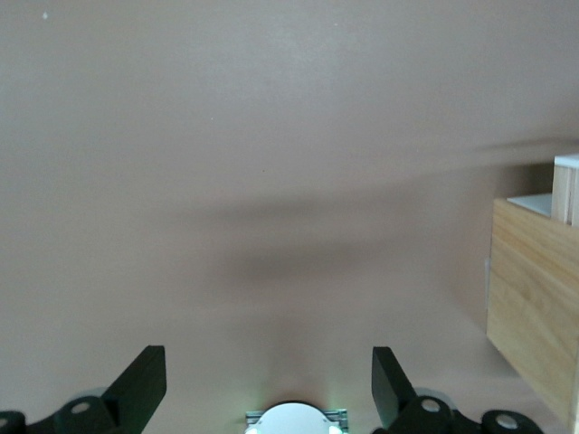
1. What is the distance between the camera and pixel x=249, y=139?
roughly 51.3cm
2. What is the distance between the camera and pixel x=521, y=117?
roughly 50.3cm
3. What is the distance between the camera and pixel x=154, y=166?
roughly 52.5cm
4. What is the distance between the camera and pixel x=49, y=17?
roughly 46.6cm
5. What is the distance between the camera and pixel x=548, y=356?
roughly 44.2cm
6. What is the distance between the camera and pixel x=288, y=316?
roughly 60.0cm
